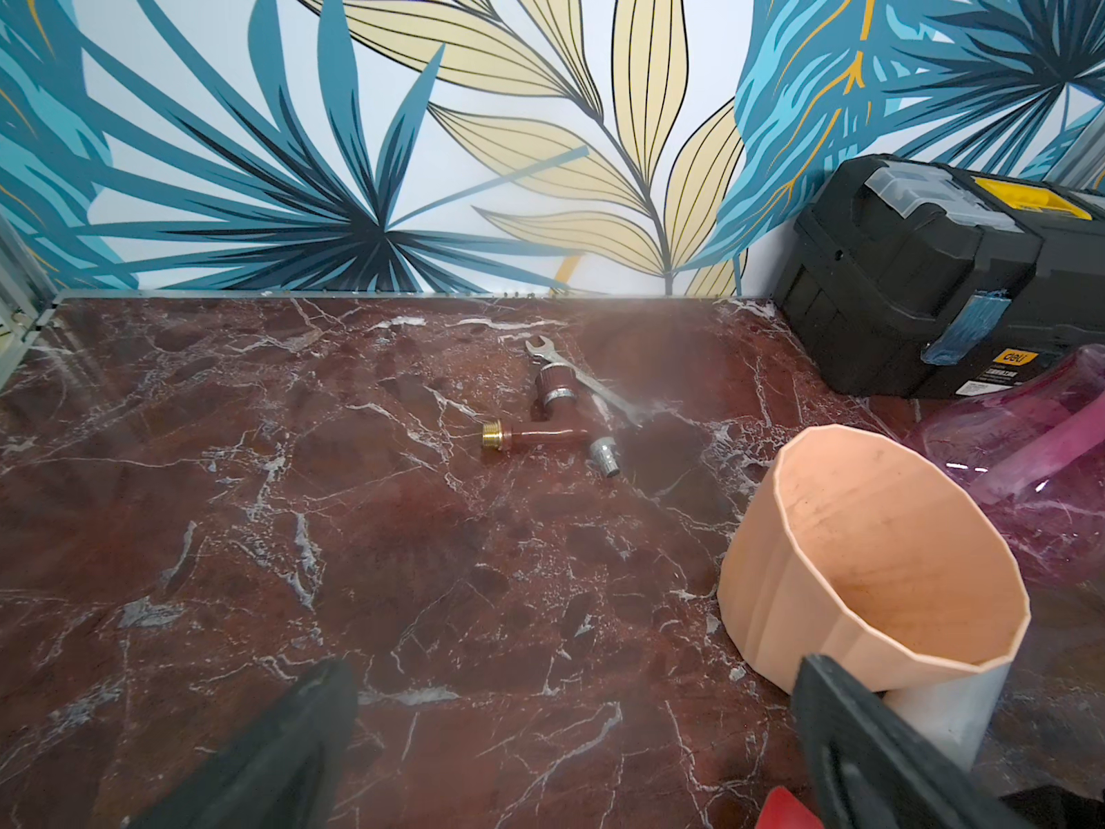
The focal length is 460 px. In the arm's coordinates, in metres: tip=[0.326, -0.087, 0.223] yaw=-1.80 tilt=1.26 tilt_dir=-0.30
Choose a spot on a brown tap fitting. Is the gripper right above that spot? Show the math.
Brown tap fitting: pixel (565, 427)
Where the gripper would land: (488, 814)
Gap right in the image: about 0.035 m
Gap up in the image: about 0.239 m
Image right, in the arm's axes = (cos(yaw), sin(yaw)) = (cos(-1.80), sin(-1.80)) = (-0.227, -0.974)
Image up, in the arm's axes = (-sin(yaw), cos(yaw)) = (0.974, -0.227)
Move = gap right * image right + gap up * image up = 0.035 * (-0.227, -0.974) + 0.239 * (0.974, -0.227) = (0.225, -0.088) m
New position = tip + move = (0.326, -0.087) + (0.225, -0.088) = (0.551, -0.175) m
Length of the move = sqrt(0.225^2 + (-0.088)^2) = 0.242 m
Lined up (within 0.02 m)? 0.242 >= 0.02, so no
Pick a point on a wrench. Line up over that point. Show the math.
Wrench: pixel (616, 401)
Where the gripper would land: (488, 814)
Gap right in the image: about 0.087 m
Gap up in the image: about 0.293 m
Image right, in the arm's axes = (cos(yaw), sin(yaw)) = (cos(-1.80), sin(-1.80)) = (-0.227, -0.974)
Image up, in the arm's axes = (-sin(yaw), cos(yaw)) = (0.974, -0.227)
Move = gap right * image right + gap up * image up = 0.087 * (-0.227, -0.974) + 0.293 * (0.974, -0.227) = (0.266, -0.151) m
New position = tip + move = (0.326, -0.087) + (0.266, -0.151) = (0.592, -0.238) m
Length of the move = sqrt(0.266^2 + (-0.151)^2) = 0.306 m
Already lined up (within 0.02 m)? 0.306 >= 0.02, so no
